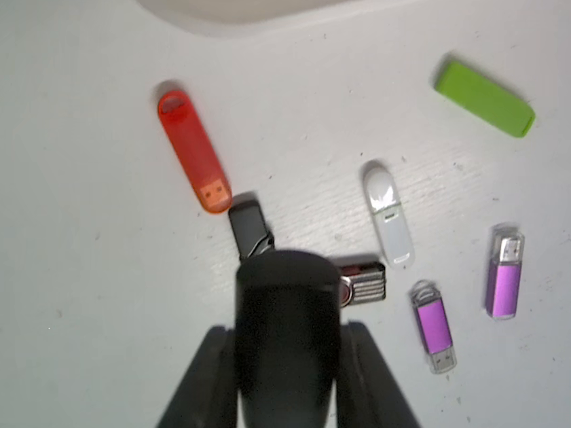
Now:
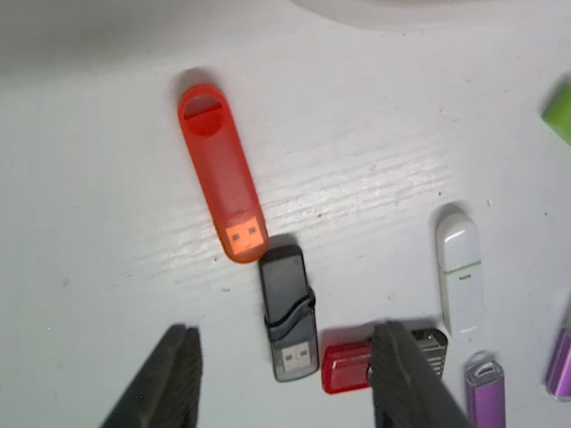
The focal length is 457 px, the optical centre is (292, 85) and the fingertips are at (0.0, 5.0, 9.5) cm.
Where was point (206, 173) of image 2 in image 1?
[182, 151]
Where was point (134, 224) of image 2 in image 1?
[138, 192]
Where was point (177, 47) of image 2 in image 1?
[153, 67]
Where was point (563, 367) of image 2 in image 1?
[495, 290]
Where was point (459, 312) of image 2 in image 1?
[391, 245]
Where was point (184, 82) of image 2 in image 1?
[160, 90]
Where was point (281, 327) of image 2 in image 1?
[250, 260]
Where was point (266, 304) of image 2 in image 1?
[238, 245]
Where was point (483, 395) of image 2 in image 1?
[427, 314]
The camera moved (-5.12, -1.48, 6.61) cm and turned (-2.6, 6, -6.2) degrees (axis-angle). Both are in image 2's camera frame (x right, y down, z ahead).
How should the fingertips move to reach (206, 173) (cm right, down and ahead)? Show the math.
In image 1: (182, 151)
Lens distortion: small
With the camera's turn undone = (182, 151) rotated by (2.6, -6, 6.2) degrees = (125, 117)
Shift in x = 125 − 206 = -81 px
Pixels from centre = 125 − 292 = -167 px
Depth = (focal length × move right − pixels from centre × move ahead) / shift = (457 × (-5.12) − (-167) × 6.61) / (-81) = (-2339.84 − (-1103.87)) / (-81) = -1235.97 / (-81) = 15.3 cm
Right of the camera = (x − centre x) × depth / focal length = (206 − 292) × 15.3 / 457 = -2.9 cm
Down from the camera = (y − centre y) × depth / focal length = (173 − 85) × 15.3 / 457 = 2.9 cm
From the fingertips = (right, down, depth) − fingertips = (-2.9, 2.9, 15.3) − (0.0, 5.0, 9.5) = (-2.9, -2.1, 5.8) cm
Between the fingers? no
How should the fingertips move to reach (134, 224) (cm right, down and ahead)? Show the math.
In image 1: (138, 192)
Lens distortion: small
With the camera's turn undone = (138, 192) rotated by (2.6, -6, 6.2) degrees = (74, 154)
Shift in y = 154 − 224 = -70 px
Pixels from centre = 154 − 85 = 69 px
Depth = (focal length × move down − pixels from centre × move ahead) / shift = (457 × (-1.48) − 69 × 6.61) / (-70) = (-676.36 − 456.09) / (-70) = -1132.45 / (-70) = 16.2 cm
Right of the camera ≈ -5.6 cm
Down from the camera ≈ 4.6 cm
From the fingertips = (right, down, depth) − fingertips = (-5.6, 4.6, 16.2) − (0.0, 5.0, 9.5) = (-5.6, -0.4, 6.7) cm
Between the fingers? no
